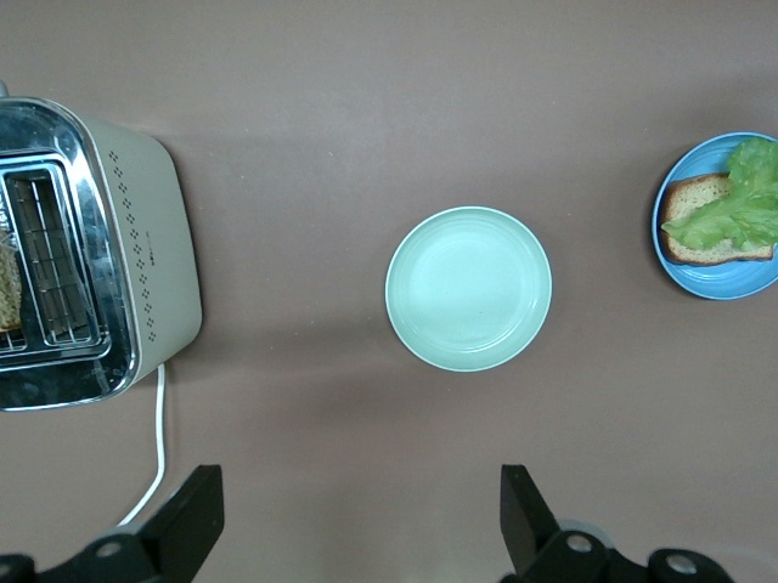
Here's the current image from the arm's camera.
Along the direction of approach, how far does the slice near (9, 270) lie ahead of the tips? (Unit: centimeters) 21.7 centimeters.
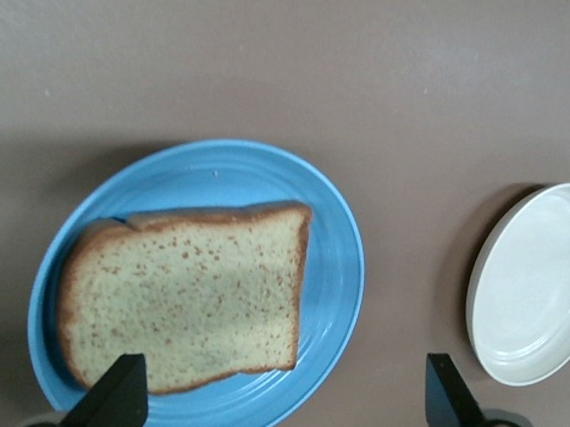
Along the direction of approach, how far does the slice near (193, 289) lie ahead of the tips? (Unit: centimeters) 10.4 centimeters.
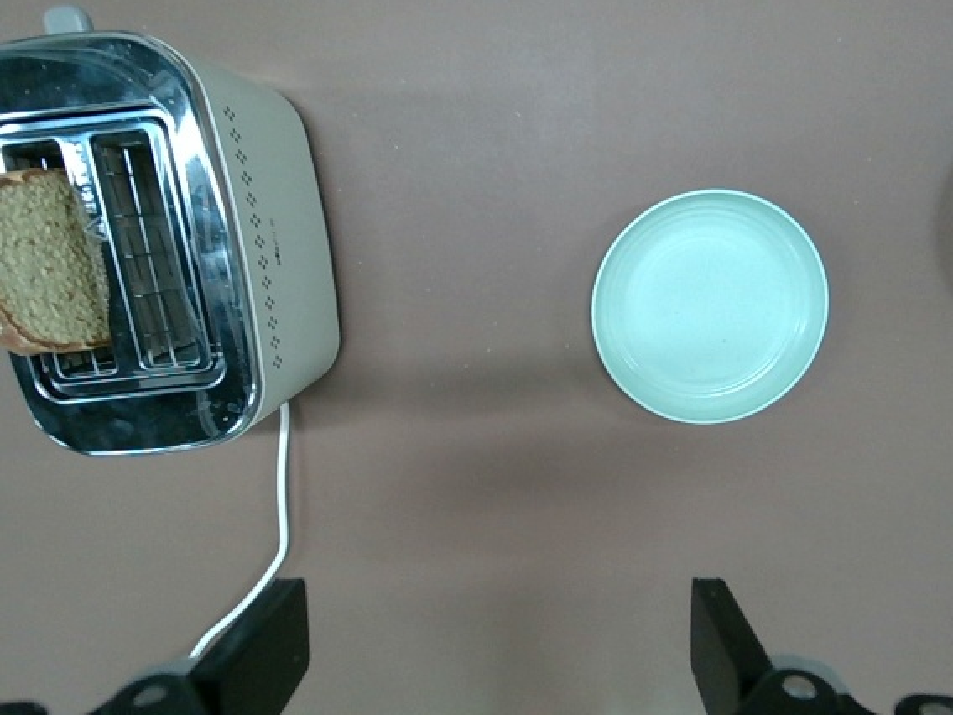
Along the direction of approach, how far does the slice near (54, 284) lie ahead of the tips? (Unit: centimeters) 22.0 centimeters.
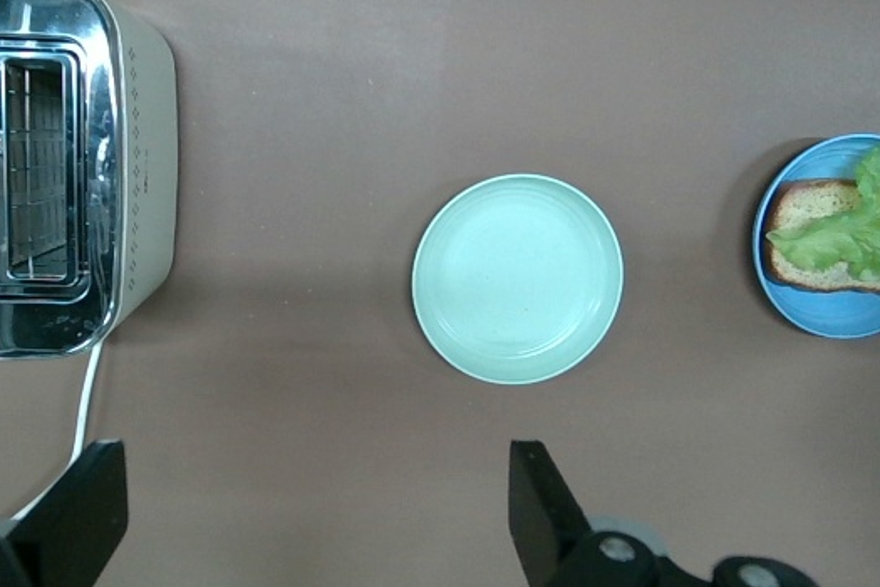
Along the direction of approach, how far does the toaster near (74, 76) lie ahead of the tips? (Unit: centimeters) 24.7 centimeters.
